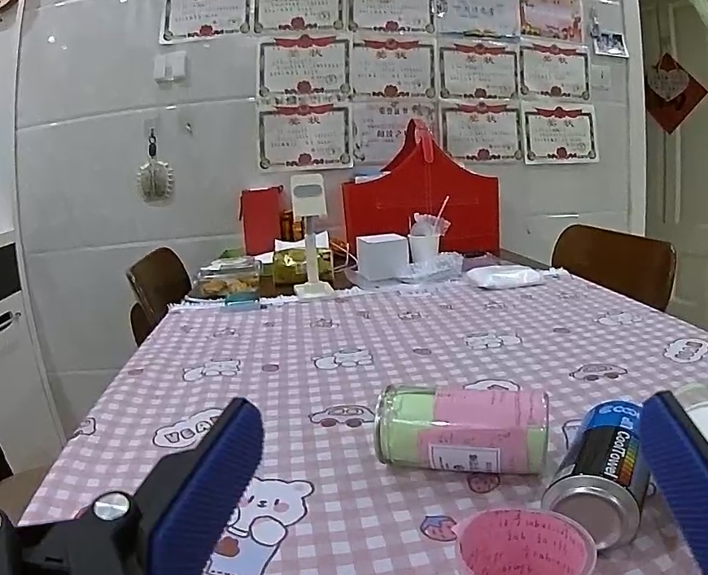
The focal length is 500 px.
Where along the depth axis is the spot at pixel (150, 389), counting from the camera in m? Return JSON.
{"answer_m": 0.58}
Give an estimate of the distance between the spot at pixel (31, 206) and the spot at pixel (220, 302). I need it in m. Return JSON.
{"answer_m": 0.92}
How far does the camera sit from the spot at pixel (299, 71) in m? Return JSON.
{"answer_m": 1.36}
For my depth test, please say which of the spot at pixel (548, 187) and the spot at pixel (220, 302) is the farther object. Return JSON.
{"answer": "spot at pixel (548, 187)"}
Depth reading at the spot at pixel (31, 206) in m? Return JSON.
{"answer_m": 1.35}
Given 0.6 m, is the spot at pixel (542, 70) nearer the camera than that? Return JSON.
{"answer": false}
How far is the spot at pixel (548, 187) from the spot at pixel (542, 70) in m? Return JSON.
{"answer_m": 0.39}
